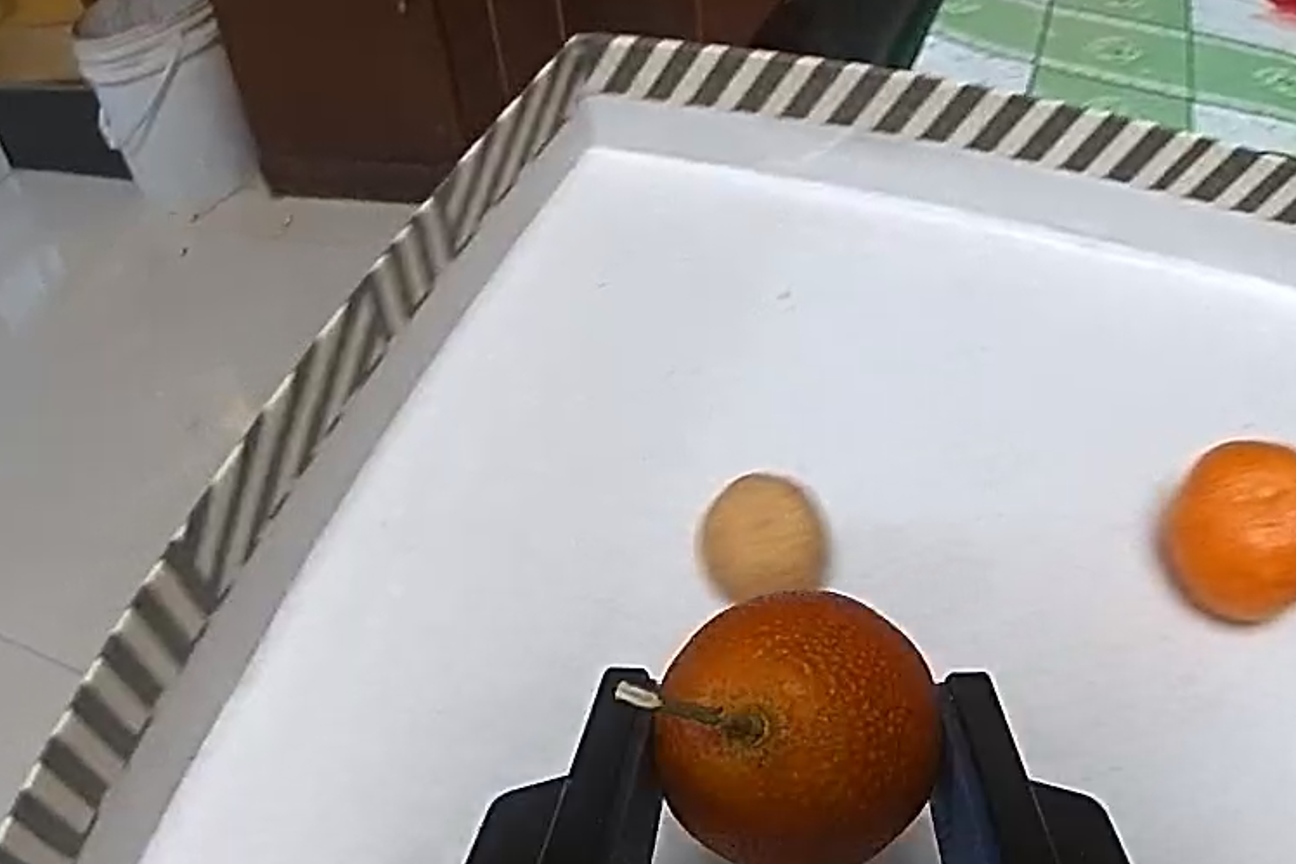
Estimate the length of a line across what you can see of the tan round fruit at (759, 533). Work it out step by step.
True span ≈ 2.2 cm
Endpoints: (699, 544), (823, 523)
Apparent span = √((823 - 699)² + (544 - 523)²) = 126 px
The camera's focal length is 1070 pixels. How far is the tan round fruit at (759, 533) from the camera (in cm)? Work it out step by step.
Distance from the camera = focal length × true span / apparent span = 1070 × 2.2 / 126 = 18.7 cm
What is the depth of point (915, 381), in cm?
23.8
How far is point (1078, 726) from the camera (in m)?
0.183
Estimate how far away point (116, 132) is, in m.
1.506
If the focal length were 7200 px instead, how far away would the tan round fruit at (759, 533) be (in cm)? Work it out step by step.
Distance from the camera = focal length × true span / apparent span = 7200 × 2.2 / 126 = 125.7 cm
